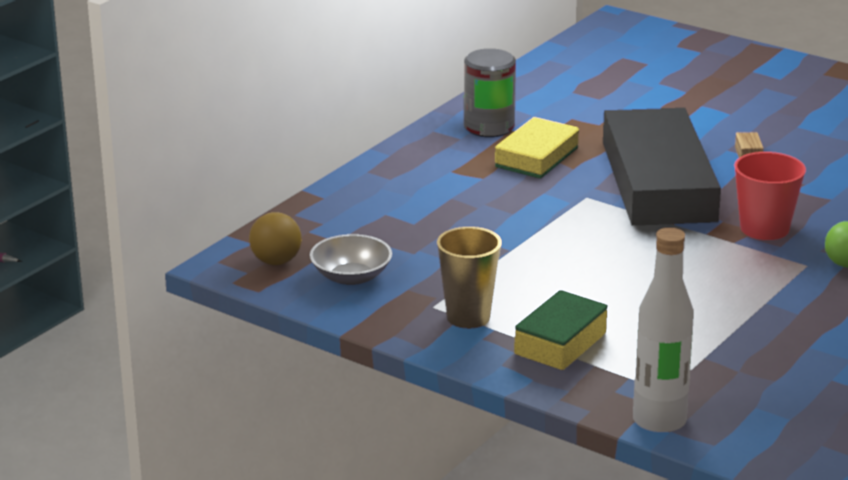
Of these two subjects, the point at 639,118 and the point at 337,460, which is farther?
the point at 337,460

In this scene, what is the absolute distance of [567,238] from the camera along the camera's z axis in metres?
2.599

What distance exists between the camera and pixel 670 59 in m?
3.111

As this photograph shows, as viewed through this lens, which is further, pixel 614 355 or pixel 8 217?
pixel 8 217

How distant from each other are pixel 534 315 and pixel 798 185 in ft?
1.431

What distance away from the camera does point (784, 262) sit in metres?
2.539

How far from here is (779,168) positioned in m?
2.616

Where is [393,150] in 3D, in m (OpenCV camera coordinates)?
(-0.043, -0.127, 2.831)

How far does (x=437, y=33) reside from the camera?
9.923 feet

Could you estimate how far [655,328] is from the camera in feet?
7.038

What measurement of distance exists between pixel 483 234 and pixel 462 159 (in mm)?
417

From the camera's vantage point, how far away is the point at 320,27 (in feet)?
9.085

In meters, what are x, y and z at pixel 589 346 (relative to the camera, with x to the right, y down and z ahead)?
(0.195, 0.125, 2.357)

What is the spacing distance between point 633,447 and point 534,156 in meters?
0.656

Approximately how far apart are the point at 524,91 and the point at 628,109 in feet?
0.761

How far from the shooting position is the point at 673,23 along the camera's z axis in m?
3.239
